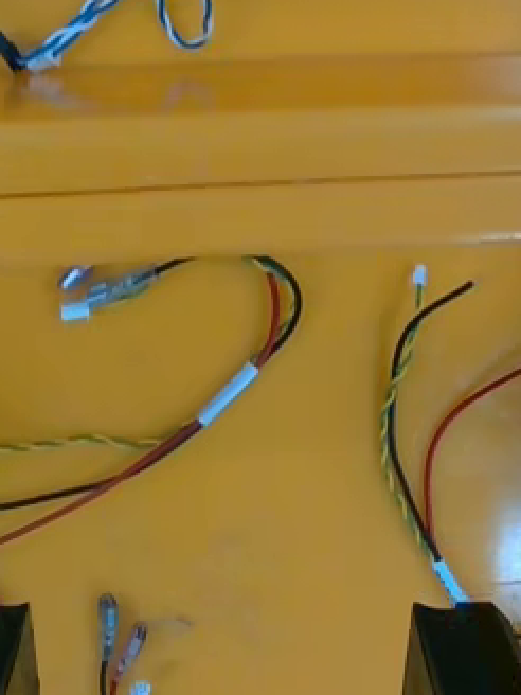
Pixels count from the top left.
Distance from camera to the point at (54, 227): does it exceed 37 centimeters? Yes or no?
no
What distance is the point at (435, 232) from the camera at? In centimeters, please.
roughly 17.8 centimeters
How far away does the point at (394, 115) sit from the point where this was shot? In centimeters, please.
roughly 16.8 centimeters
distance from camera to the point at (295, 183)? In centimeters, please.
roughly 17.1 centimeters
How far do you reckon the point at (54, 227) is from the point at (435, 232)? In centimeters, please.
roughly 8.0 centimeters
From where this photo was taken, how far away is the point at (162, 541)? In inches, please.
roughly 10.9 inches
